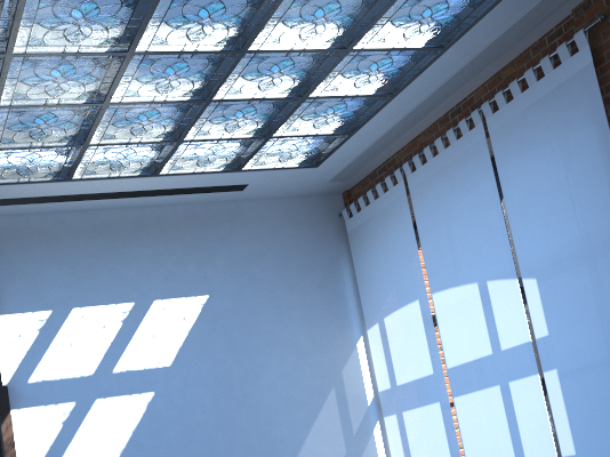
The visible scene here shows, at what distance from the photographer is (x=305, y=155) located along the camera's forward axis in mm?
9142

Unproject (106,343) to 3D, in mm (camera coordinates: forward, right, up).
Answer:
(9038, -1797, -1037)

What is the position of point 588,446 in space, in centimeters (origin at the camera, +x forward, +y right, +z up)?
(714, 196, -151)

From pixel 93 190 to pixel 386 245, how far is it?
2.75 meters

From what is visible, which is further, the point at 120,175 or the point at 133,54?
the point at 120,175

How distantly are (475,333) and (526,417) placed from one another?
33.6 inches

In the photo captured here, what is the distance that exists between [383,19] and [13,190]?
353 centimetres

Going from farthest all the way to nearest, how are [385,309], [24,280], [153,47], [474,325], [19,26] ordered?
[385,309]
[24,280]
[474,325]
[153,47]
[19,26]

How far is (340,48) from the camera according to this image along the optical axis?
709 centimetres

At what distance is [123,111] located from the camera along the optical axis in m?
7.36

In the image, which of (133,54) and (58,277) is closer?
(133,54)

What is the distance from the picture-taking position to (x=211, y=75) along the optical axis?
7.08 meters

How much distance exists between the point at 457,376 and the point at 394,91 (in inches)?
95.1

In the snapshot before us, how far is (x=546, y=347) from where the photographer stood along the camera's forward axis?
7505 millimetres

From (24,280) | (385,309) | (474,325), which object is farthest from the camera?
(385,309)

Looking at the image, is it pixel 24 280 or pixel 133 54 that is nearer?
pixel 133 54

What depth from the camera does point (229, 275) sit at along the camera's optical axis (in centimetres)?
971

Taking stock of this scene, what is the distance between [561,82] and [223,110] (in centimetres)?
241

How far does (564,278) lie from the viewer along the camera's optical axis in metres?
7.29

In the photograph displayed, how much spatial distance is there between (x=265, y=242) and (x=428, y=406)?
227 centimetres

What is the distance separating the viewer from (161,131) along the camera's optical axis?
25.9ft

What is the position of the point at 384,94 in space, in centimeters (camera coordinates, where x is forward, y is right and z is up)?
(807, 60, 103)

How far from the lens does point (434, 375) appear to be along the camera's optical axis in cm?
890
